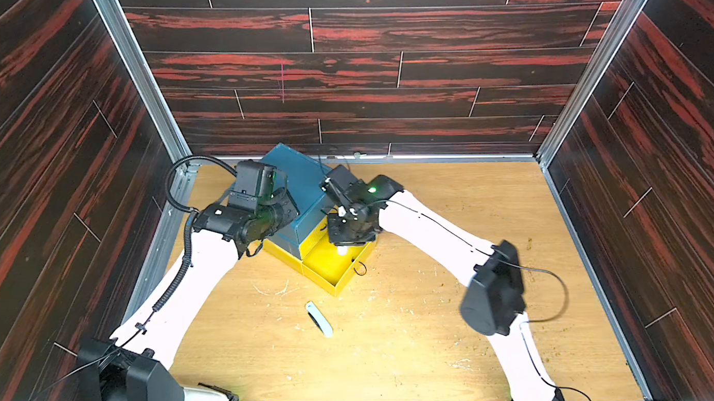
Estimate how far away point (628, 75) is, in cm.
89.3
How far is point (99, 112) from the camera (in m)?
0.85
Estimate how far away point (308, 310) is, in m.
0.91
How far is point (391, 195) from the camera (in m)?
0.63
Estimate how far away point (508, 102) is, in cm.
108.9
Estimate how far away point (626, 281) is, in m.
0.91
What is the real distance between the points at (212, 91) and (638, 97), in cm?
106.2
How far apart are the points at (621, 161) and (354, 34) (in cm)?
71.5
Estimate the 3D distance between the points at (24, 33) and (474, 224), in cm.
109.7
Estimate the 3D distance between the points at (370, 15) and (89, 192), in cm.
74.6
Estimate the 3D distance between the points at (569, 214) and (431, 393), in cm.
70.8
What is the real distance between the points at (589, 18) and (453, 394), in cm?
92.5
